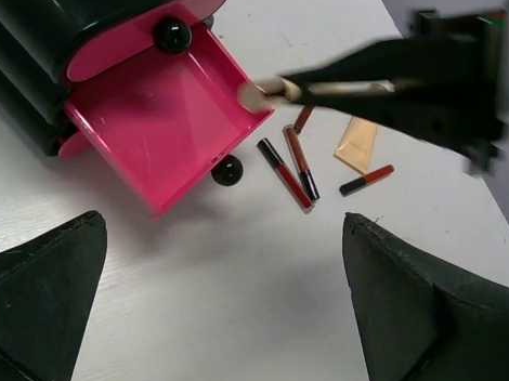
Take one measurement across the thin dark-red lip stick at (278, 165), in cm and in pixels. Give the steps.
Physical size: about 10.0 cm
Edges: (261, 141), (309, 208)
Apparent size = sqrt((309 - 261)^2 + (208 - 141)^2) = 82 px
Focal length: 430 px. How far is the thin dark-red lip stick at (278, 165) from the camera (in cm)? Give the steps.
Depth = focal length * physical size / apparent size = 430 * 10.0 / 82 = 52.4 cm
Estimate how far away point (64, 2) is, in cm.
27.0
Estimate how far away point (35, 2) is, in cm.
26.7
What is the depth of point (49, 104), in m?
0.326
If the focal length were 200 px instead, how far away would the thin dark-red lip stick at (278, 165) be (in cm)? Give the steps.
Depth = focal length * physical size / apparent size = 200 * 10.0 / 82 = 24.4 cm
